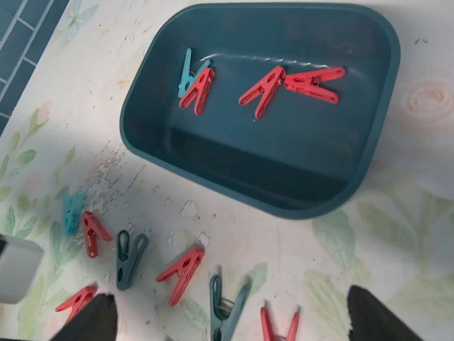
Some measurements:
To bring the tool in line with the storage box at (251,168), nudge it right.
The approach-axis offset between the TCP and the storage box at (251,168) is 176 millimetres.
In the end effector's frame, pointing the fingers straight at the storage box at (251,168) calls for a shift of 27 millimetres to the right and 54 millimetres down.
